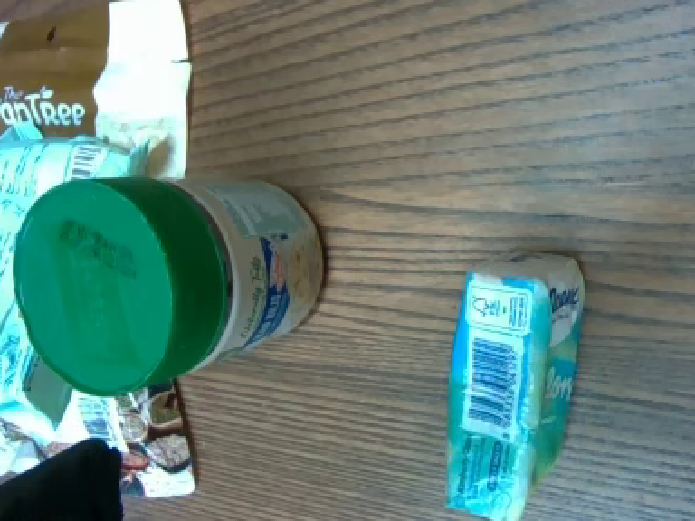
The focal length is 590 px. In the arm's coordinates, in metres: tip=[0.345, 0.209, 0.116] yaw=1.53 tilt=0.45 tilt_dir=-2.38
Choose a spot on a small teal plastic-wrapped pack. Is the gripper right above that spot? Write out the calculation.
Small teal plastic-wrapped pack: at (513, 389)
Where the gripper would land: (517, 355)
Offset right in the image ~ -0.002 m
Offset up in the image ~ -0.010 m
Image right, in the arm's axes = (cos(yaw), sin(yaw)) = (cos(1.53), sin(1.53)) = (0.041, 0.999)
Image up, in the arm's axes = (-sin(yaw), cos(yaw)) = (-0.999, 0.041)
Move = offset right * image right + offset up * image up = -0.002 * (0.041, 0.999) + (-0.010) * (-0.999, 0.041) = (0.010, -0.002) m
New position = tip + move = (0.345, 0.209) + (0.010, -0.002) = (0.355, 0.207) m
Length of the move = sqrt(0.010**2 + (-0.002)**2) = 0.010 m
Lined up (within 0.02 m)? 0.010 < 0.02, so yes
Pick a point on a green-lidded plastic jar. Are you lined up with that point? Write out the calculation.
Green-lidded plastic jar: at (131, 288)
Where the gripper would land: (517, 355)
Offset right in the image ~ -0.107 m
Offset up in the image ~ 0.017 m
Image right, in the arm's axes = (cos(yaw), sin(yaw)) = (cos(1.53), sin(1.53)) = (0.041, 0.999)
Image up, in the arm's axes = (-sin(yaw), cos(yaw)) = (-0.999, 0.041)
Move = offset right * image right + offset up * image up = -0.107 * (0.041, 0.999) + 0.017 * (-0.999, 0.041) = (-0.021, -0.106) m
New position = tip + move = (0.345, 0.209) + (-0.021, -0.106) = (0.324, 0.103) m
Length of the move = sqrt((-0.021)**2 + (-0.106)**2) = 0.108 m
Lined up (within 0.02 m)? 0.108 >= 0.02, so no
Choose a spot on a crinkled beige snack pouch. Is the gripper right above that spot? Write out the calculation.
Crinkled beige snack pouch: at (58, 100)
Where the gripper would land: (517, 355)
Offset right in the image ~ -0.220 m
Offset up in the image ~ 0.084 m
Image right, in the arm's axes = (cos(yaw), sin(yaw)) = (cos(1.53), sin(1.53)) = (0.041, 0.999)
Image up, in the arm's axes = (-sin(yaw), cos(yaw)) = (-0.999, 0.041)
Move = offset right * image right + offset up * image up = -0.220 * (0.041, 0.999) + 0.084 * (-0.999, 0.041) = (-0.093, -0.216) m
New position = tip + move = (0.345, 0.209) + (-0.093, -0.216) = (0.252, -0.007) m
Length of the move = sqrt((-0.093)**2 + (-0.216)**2) = 0.235 m
Lined up (within 0.02 m)? 0.235 >= 0.02, so no
